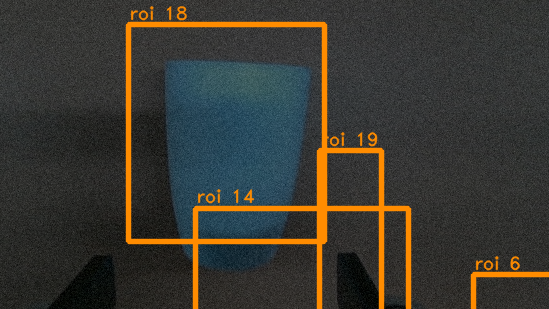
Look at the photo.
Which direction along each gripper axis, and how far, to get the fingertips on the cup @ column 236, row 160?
0.4cm to the right, 4.0cm up and 2.1cm forward.

